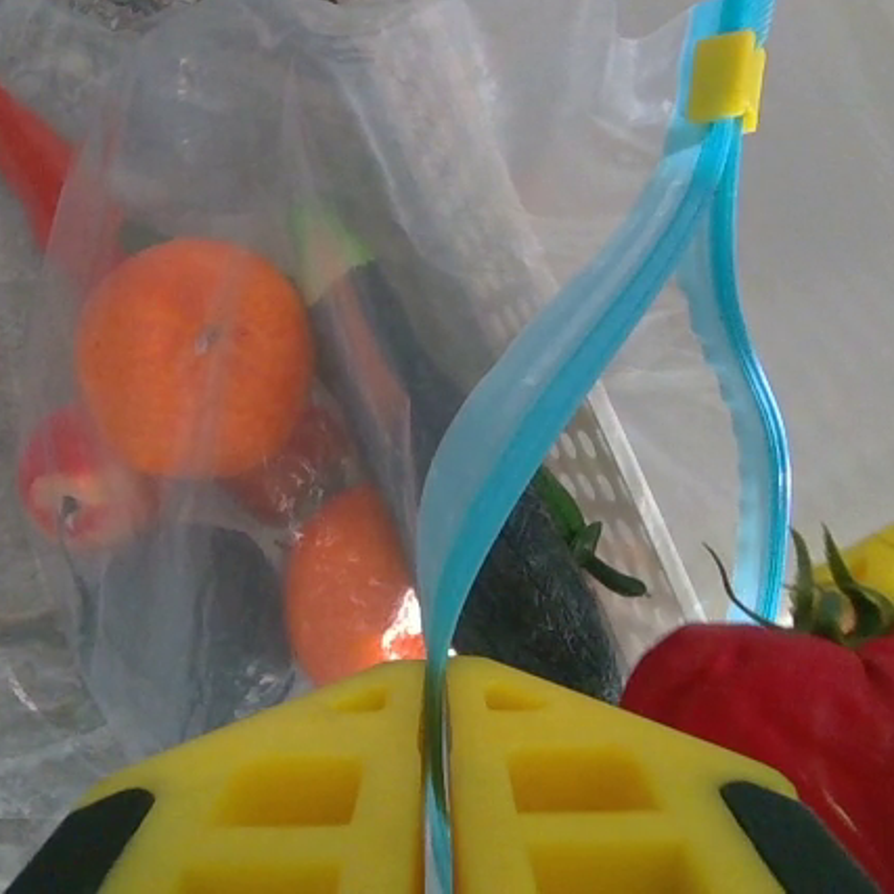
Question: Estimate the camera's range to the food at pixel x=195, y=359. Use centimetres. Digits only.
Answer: 21.8

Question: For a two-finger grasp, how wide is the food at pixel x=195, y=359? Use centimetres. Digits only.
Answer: 6.3

